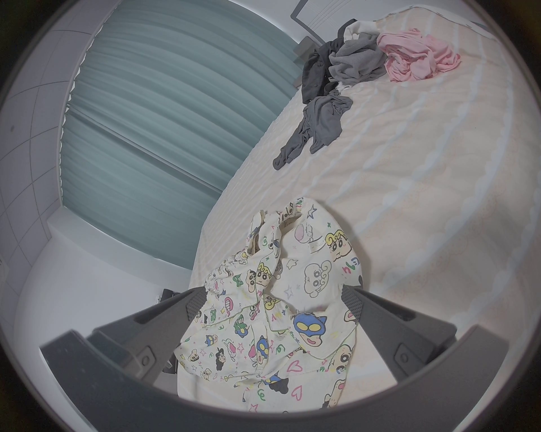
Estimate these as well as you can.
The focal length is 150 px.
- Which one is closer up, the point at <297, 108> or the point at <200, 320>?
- The point at <200, 320>
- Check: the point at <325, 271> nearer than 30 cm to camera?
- Yes
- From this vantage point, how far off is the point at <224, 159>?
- 137.3 cm
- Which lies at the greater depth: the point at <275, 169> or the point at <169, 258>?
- The point at <169, 258>
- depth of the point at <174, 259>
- 208.5 cm
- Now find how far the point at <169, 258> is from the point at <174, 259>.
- 9.5 cm
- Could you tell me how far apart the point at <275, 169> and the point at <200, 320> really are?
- 61.8 cm
